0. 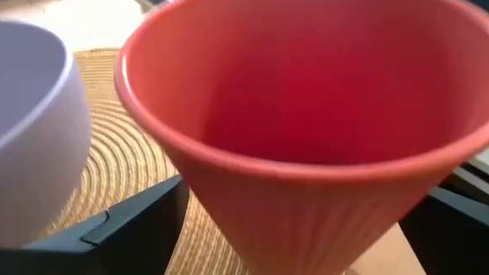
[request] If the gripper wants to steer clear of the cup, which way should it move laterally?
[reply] Right.
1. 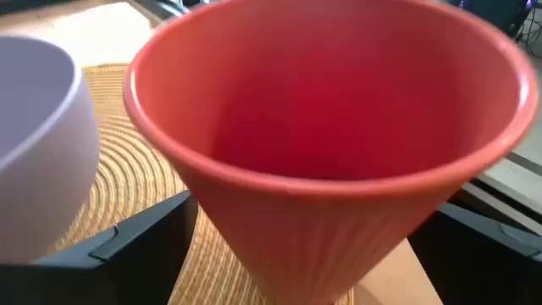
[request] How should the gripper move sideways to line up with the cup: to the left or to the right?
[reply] Left.
